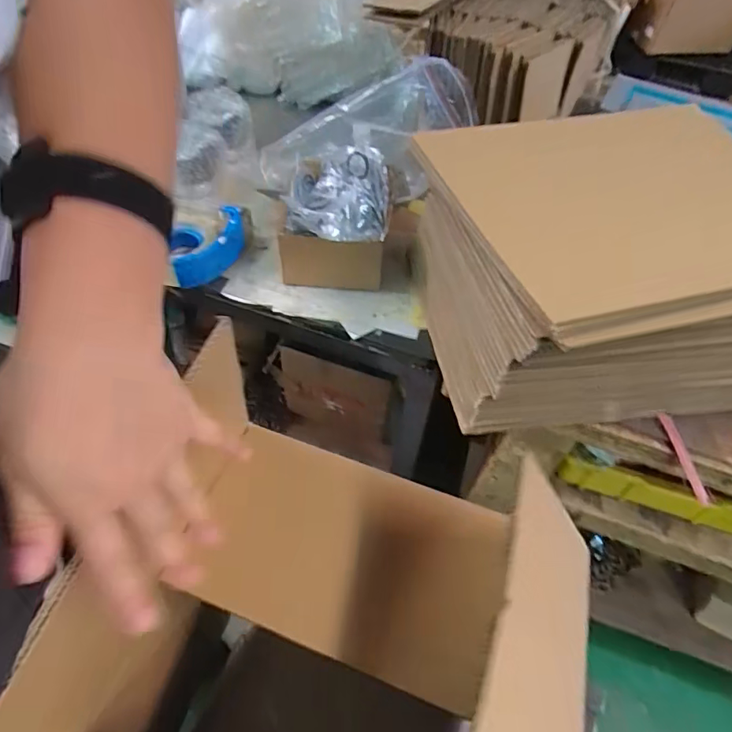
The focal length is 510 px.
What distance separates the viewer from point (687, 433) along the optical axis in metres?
0.645

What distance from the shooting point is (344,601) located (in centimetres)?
40.9

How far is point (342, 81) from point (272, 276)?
1.711 ft

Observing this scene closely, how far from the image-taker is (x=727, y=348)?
0.568 metres

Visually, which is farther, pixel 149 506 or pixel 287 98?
pixel 287 98

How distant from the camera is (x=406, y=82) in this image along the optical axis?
0.693 metres

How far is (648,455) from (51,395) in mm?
659

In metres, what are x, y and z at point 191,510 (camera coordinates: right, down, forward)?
(-0.100, 0.081, 0.290)

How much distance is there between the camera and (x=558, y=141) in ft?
2.143

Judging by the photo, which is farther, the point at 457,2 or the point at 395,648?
the point at 457,2

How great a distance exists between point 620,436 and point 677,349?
13.8cm

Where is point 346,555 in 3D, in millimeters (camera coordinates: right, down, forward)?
(-17, 153, 420)

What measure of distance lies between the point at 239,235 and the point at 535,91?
526mm

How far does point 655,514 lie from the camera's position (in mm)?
786

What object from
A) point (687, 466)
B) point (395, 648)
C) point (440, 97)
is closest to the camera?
point (395, 648)

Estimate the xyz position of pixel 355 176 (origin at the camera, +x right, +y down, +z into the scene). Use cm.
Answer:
(-1.8, -29.0, 76.2)

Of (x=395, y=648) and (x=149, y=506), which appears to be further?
(x=395, y=648)

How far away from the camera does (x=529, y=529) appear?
1.282ft

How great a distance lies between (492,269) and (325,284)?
0.944 feet

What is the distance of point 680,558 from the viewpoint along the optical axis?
0.792 metres

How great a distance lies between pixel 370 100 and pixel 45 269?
2.128ft

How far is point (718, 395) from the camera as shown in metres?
0.634

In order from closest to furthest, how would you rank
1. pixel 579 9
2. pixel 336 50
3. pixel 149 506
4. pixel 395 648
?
pixel 149 506 < pixel 395 648 < pixel 579 9 < pixel 336 50
